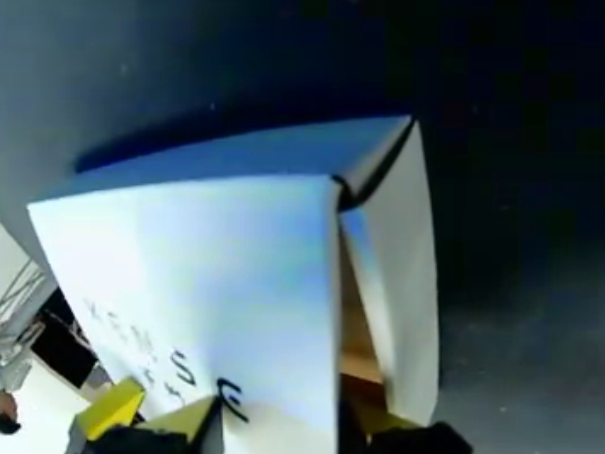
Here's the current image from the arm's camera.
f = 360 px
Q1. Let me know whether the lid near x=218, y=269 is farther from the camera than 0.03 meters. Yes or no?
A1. Yes.

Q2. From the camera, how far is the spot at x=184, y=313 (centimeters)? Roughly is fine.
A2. Estimated at 10 centimeters.

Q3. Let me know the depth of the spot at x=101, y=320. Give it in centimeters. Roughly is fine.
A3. I'd say 15 centimeters.

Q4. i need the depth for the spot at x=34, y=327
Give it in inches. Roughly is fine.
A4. Estimated at 56 inches.

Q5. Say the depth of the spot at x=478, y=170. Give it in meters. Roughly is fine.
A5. 0.08 meters from the camera.

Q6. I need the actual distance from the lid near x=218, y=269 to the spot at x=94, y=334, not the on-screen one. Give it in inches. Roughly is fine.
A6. Roughly 5 inches in a straight line.

